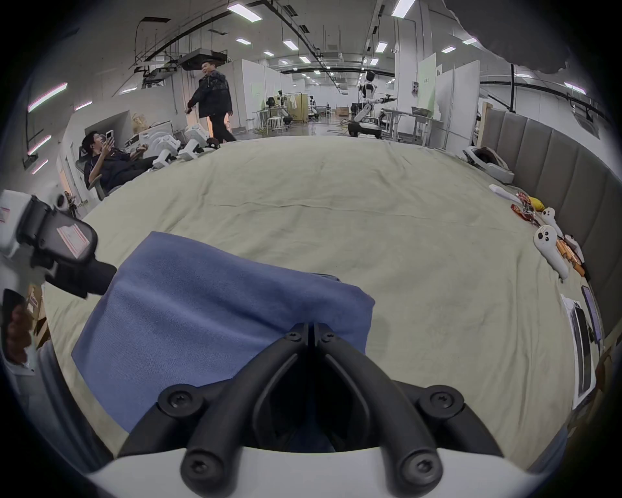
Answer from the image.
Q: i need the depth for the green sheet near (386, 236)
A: about 207 millimetres
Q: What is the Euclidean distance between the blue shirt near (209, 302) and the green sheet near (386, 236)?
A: about 194 millimetres
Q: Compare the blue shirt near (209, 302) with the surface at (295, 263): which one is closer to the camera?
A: the blue shirt near (209, 302)
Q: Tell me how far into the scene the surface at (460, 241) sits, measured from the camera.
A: about 200 millimetres
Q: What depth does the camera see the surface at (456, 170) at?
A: about 460 millimetres
